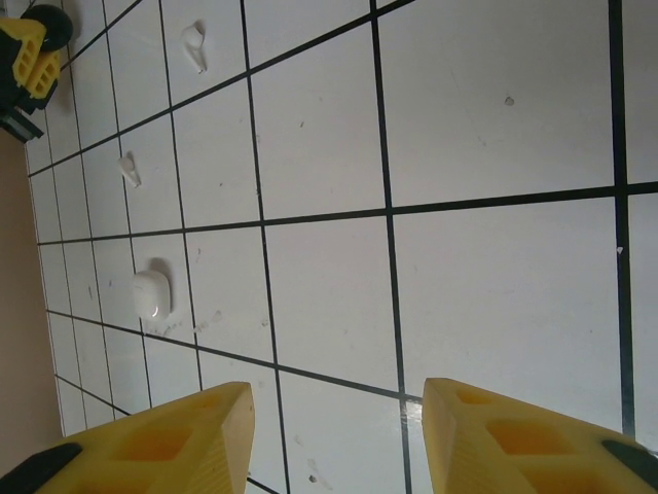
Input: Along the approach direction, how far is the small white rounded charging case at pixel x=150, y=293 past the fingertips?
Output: roughly 9.2 inches
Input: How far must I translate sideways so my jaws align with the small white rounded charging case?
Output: 6.3 inches left
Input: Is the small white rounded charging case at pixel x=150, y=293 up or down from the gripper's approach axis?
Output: down
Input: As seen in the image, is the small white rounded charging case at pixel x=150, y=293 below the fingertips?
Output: no
